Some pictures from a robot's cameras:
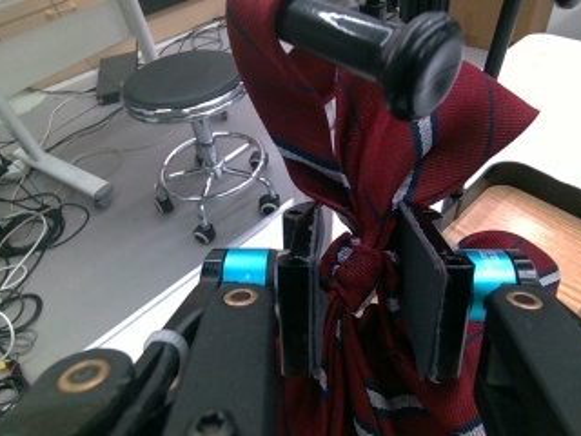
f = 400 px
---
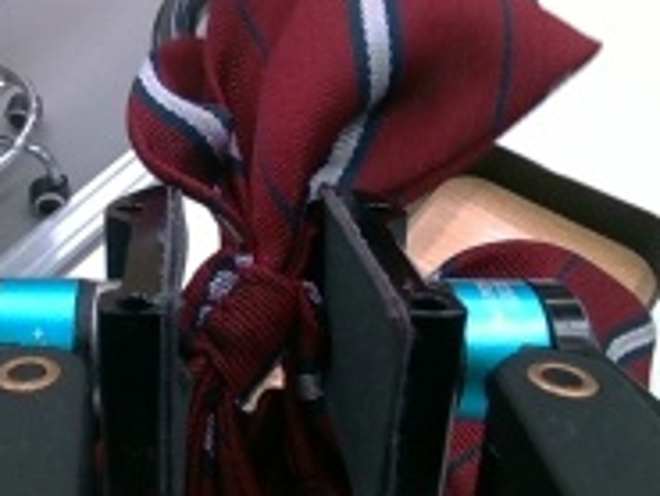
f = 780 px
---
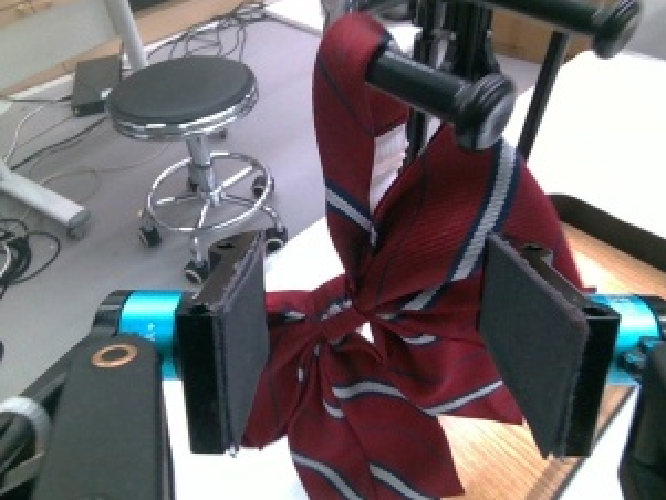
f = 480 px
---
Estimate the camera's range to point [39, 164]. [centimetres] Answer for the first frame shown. 145.3
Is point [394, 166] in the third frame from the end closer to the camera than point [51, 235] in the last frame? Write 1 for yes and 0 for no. 1
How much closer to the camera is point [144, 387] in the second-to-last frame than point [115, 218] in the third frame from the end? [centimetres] 122.6
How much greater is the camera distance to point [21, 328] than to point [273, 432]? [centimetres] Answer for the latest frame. 94.9
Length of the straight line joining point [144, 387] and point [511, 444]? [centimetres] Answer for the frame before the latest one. 3.5
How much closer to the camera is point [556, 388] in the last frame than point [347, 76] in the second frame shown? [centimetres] 2.4
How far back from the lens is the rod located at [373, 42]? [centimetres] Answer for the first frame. 7.3
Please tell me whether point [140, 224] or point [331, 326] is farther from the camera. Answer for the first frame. point [140, 224]
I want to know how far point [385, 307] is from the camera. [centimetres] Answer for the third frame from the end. 9.9
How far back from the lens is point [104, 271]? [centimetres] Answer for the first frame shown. 116.1
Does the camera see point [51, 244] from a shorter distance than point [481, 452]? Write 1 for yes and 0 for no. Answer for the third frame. 0
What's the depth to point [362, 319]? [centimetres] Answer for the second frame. 8.9
